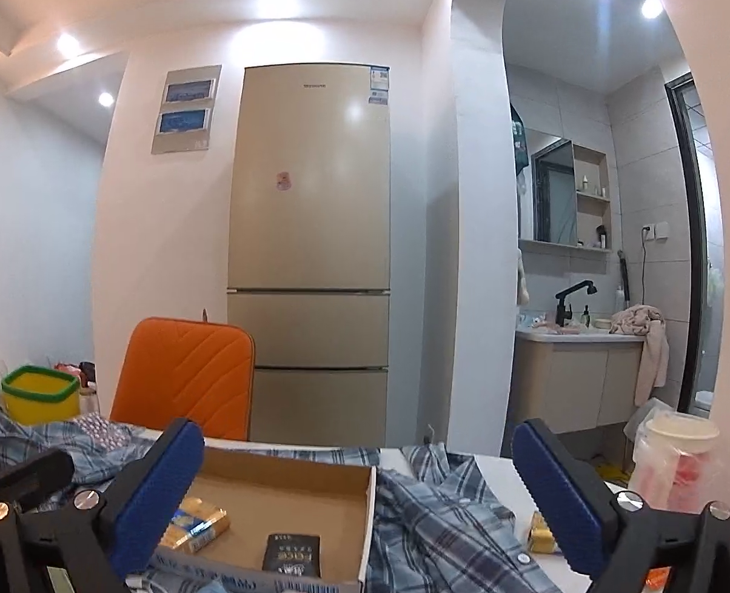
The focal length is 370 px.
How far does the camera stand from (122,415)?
2.088ft

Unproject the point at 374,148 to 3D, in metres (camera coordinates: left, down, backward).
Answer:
(-0.032, -0.489, -1.168)

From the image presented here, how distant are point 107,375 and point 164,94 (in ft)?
4.964

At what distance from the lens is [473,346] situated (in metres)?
1.284

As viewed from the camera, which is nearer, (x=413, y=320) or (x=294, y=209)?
(x=294, y=209)

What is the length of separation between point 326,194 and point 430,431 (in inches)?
41.08

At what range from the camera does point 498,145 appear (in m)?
1.277

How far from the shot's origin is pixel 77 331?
2643 mm

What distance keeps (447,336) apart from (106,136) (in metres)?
3.442

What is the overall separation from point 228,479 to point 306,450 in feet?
0.493

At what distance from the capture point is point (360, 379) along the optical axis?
1.172 meters

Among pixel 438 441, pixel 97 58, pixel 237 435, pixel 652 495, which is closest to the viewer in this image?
pixel 652 495

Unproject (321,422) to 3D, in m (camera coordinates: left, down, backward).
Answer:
(0.141, 0.410, -1.164)

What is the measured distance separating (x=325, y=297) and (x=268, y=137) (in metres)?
0.568

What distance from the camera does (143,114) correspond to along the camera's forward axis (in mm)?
1555

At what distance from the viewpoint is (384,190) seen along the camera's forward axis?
1.174 metres

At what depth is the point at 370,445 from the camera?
1.178m

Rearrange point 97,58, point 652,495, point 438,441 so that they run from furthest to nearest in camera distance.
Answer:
1. point 97,58
2. point 438,441
3. point 652,495

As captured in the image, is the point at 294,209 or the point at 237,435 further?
the point at 294,209

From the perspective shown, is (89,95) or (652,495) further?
(89,95)

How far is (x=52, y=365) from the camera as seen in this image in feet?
7.669

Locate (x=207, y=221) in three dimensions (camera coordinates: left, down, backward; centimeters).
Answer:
(73.2, -35.4, -160.1)

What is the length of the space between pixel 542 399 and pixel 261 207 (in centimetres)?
125.0
